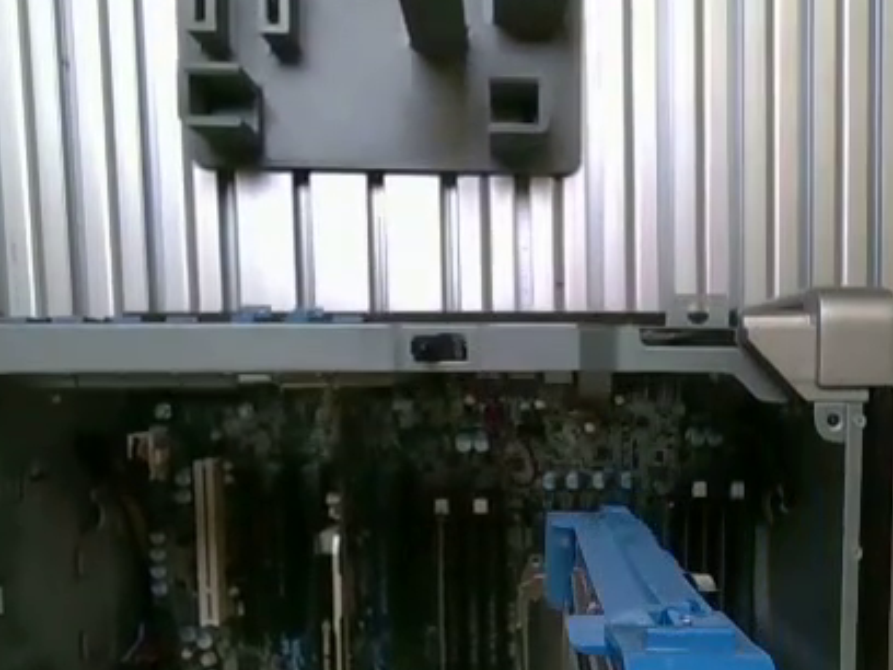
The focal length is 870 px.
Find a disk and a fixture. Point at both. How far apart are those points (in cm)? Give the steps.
Disk: pixel (662, 653), depth: about 12.9 cm
Fixture: pixel (384, 51), depth: about 45.3 cm
Offset in the image plane: about 26.6 cm
Depth offset = 45.3 - 12.9 = 32.4 cm
Straight-line distance = sqrt(offset in the image plane^2 + depth offset^2) = sqrt(26.6^2 + 32.4^2) = 41.9 cm
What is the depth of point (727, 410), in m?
0.47
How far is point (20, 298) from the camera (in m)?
0.45
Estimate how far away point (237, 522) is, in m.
0.46
